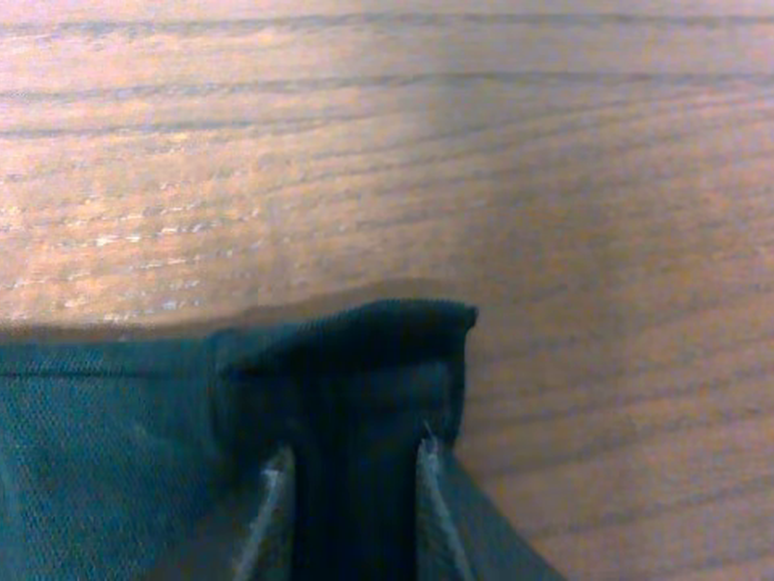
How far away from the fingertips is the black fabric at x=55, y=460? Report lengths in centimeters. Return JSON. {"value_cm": 6}
